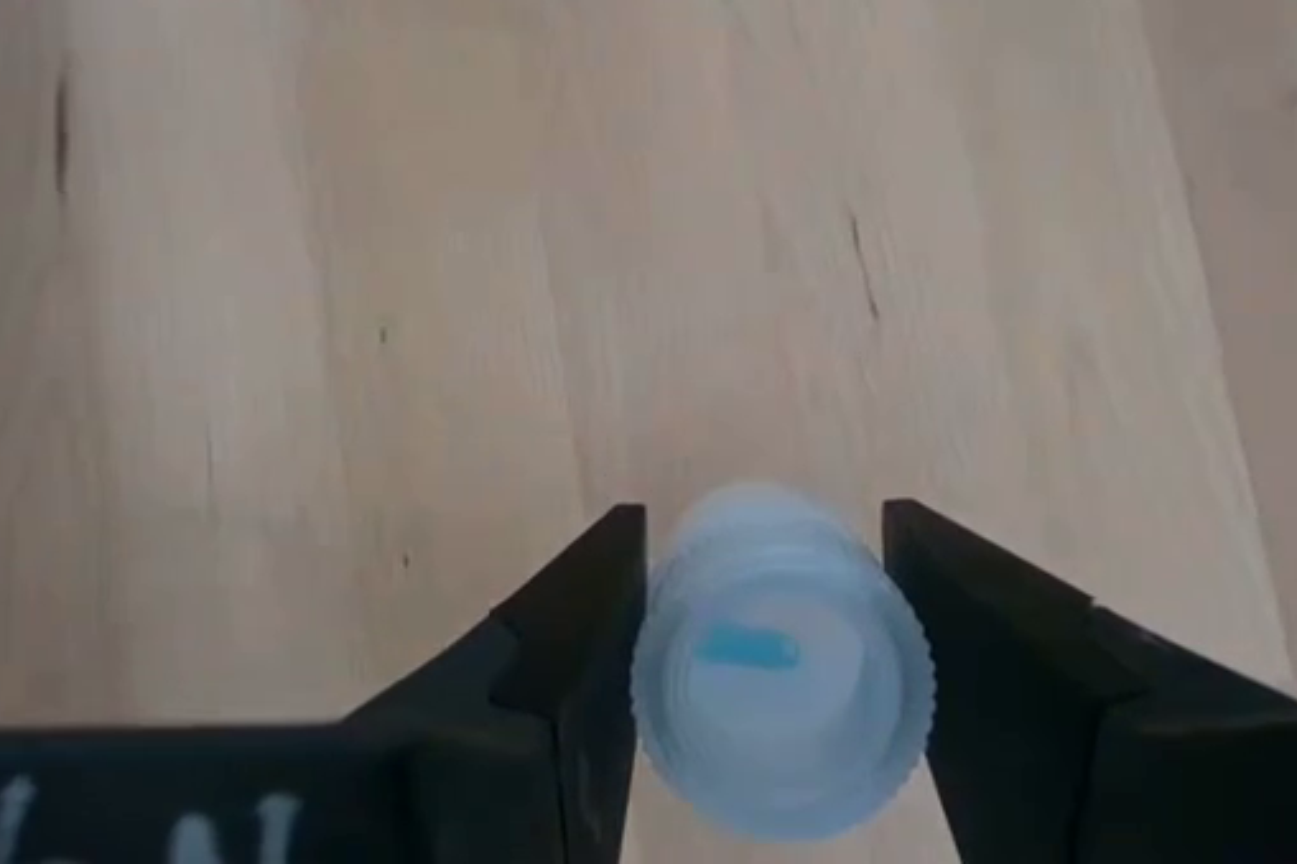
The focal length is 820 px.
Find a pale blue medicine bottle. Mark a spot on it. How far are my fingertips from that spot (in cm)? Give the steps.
Where the fingertips would meet: at (779, 541), depth ≈ 10.9 cm
Pale blue medicine bottle: at (775, 694), depth ≈ 8.1 cm
Ahead = object depth − fingertip depth = 8.1 − 10.9 = -2.8 cm
Right of the fingertips ≈ -0.3 cm
Down from the fingertips ≈ 1.1 cm
Distance = √(ahead² + right² + down²) = √((-2.8)² + (-0.3)² + 1.1²) = 3.0 cm
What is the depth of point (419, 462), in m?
0.168
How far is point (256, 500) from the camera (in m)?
0.166
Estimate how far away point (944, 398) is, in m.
0.173
